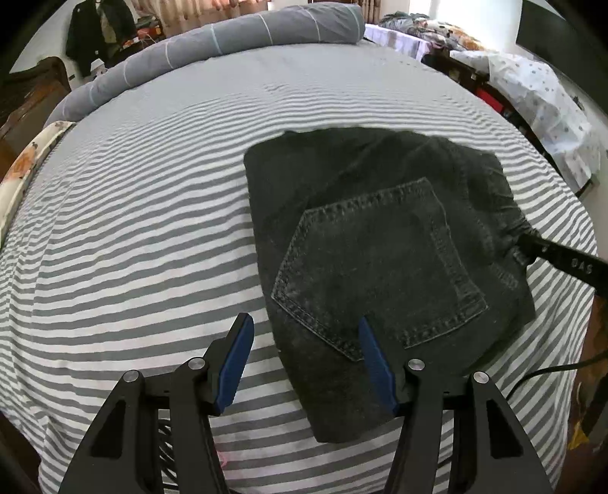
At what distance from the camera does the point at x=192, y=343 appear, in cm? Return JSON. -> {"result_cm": 14.3}
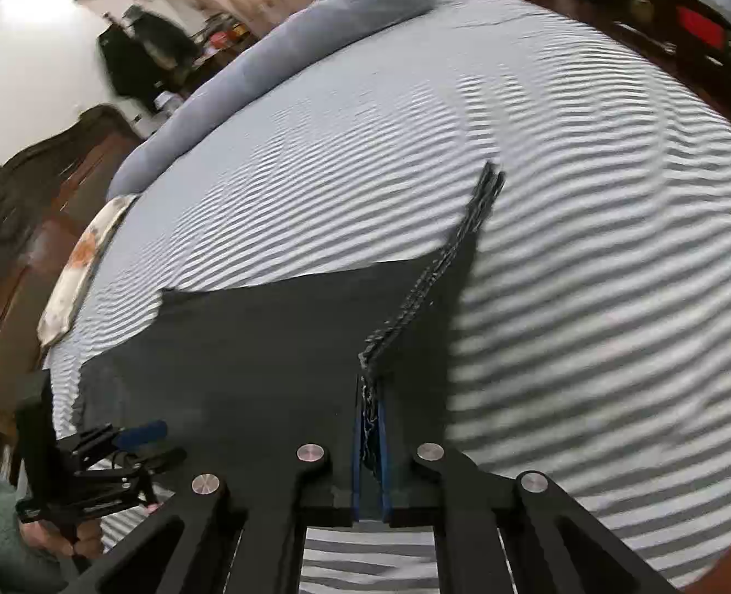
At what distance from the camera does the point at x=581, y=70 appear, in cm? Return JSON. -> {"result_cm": 28.6}
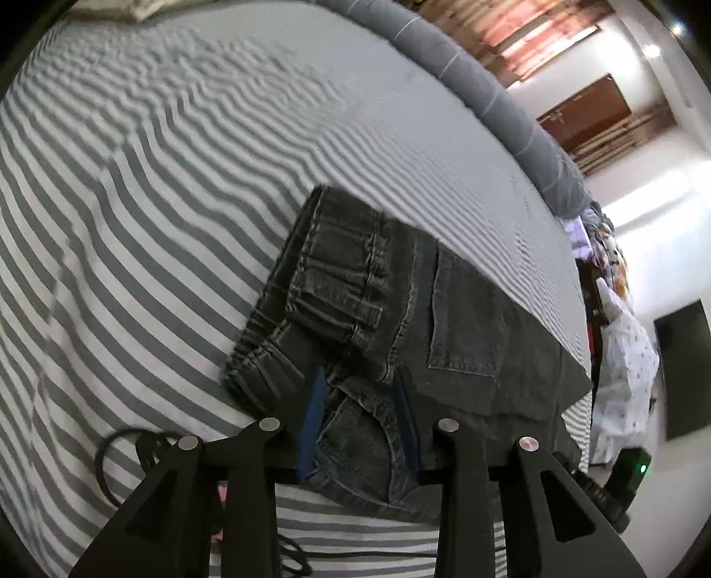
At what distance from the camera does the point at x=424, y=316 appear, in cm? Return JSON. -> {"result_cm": 22.3}
